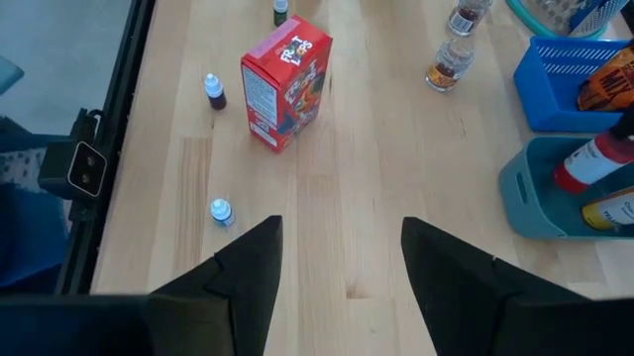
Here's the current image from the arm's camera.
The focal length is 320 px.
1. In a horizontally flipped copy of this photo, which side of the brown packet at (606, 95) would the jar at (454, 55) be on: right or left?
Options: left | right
right
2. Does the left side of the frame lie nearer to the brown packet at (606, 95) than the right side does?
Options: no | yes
no
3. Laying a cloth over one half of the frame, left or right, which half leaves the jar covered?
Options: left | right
right
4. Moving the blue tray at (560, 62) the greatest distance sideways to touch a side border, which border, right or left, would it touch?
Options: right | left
left
